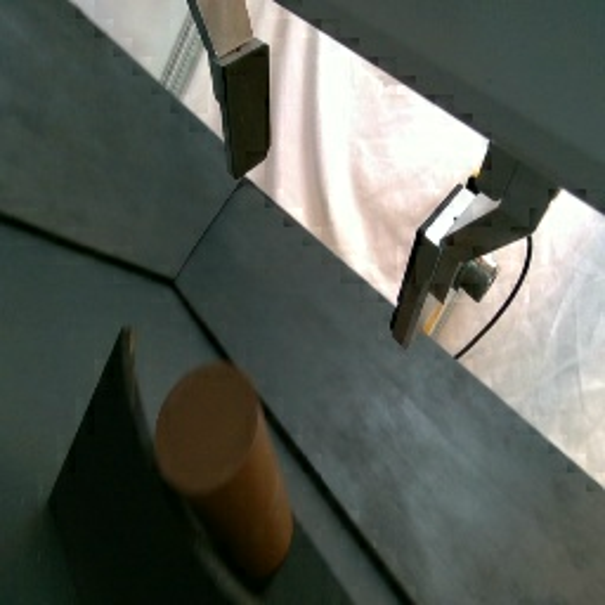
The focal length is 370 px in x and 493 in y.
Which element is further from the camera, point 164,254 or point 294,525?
point 164,254

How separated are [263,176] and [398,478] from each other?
0.520 metres

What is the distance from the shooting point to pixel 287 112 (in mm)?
730

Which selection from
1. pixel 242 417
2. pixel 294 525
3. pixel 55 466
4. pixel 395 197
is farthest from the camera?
pixel 395 197

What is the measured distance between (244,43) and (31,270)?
0.278m

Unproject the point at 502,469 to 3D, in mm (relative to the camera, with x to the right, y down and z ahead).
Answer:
(200, 119, 354)

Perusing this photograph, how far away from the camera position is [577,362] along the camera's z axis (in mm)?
399

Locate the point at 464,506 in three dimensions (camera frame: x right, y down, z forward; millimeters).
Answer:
(153, 137, 332)

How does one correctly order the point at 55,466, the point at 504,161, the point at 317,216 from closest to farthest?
1. the point at 504,161
2. the point at 55,466
3. the point at 317,216

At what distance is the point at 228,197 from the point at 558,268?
0.474 metres

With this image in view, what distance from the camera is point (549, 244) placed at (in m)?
0.484

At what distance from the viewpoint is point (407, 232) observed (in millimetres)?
596

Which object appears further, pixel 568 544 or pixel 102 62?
pixel 102 62

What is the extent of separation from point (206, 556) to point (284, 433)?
0.251 metres

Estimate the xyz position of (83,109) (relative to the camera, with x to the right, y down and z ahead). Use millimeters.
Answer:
(-233, -161, 403)

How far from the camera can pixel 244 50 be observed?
0.413 feet

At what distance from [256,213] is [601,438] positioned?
0.473m

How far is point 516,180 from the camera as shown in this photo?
90 millimetres

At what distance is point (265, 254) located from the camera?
20.62 inches

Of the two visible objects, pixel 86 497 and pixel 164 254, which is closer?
pixel 86 497

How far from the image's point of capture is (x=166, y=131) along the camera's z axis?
1.649ft

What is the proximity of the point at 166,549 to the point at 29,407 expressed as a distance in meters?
0.129

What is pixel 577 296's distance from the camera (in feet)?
1.414
